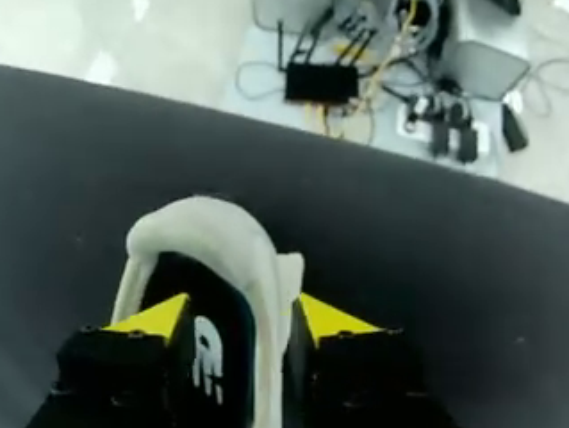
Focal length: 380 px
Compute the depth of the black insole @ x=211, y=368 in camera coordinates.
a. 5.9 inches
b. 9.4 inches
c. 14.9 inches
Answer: a. 5.9 inches
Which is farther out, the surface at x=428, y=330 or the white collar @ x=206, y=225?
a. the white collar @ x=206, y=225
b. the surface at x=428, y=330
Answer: b. the surface at x=428, y=330
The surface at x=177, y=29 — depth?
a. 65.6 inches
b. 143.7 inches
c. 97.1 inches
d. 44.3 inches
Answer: d. 44.3 inches
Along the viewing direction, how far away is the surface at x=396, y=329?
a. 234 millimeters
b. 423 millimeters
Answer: a. 234 millimeters
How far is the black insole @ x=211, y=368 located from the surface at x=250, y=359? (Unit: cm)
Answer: 1.9 centimeters
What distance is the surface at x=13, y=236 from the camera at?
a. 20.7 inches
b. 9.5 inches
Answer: b. 9.5 inches
